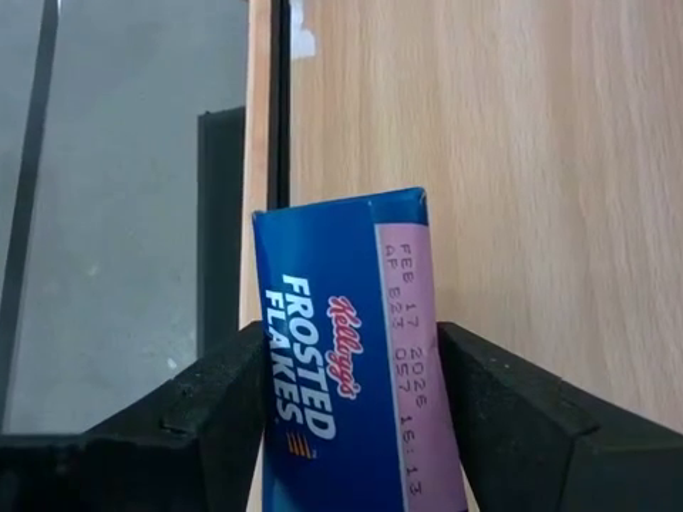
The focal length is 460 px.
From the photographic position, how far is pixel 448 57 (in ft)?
0.78

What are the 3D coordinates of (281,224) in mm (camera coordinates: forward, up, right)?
(94, 7, -13)

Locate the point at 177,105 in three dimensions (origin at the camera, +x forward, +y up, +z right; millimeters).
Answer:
(1345, 448, -491)

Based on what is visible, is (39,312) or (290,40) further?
(39,312)

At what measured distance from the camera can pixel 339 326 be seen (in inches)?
3.44

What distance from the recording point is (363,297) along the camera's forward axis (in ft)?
0.29

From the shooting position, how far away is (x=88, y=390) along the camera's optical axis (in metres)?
1.17

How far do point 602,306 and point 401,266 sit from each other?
0.15 meters

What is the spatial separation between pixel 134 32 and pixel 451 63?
1.56 metres

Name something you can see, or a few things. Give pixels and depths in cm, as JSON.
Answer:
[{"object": "blue box", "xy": [350, 357], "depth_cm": 8.6}]

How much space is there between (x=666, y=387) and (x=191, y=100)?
54.52 inches

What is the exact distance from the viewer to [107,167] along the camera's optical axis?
1.34 metres

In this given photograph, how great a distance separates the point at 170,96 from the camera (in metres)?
1.36

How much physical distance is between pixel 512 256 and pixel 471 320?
34 millimetres

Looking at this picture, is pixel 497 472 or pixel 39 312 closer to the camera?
pixel 497 472

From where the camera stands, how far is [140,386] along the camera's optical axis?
3.753ft

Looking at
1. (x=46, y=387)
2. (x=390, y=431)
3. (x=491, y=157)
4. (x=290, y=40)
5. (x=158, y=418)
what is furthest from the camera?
(x=46, y=387)

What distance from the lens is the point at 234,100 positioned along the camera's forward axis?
1304mm
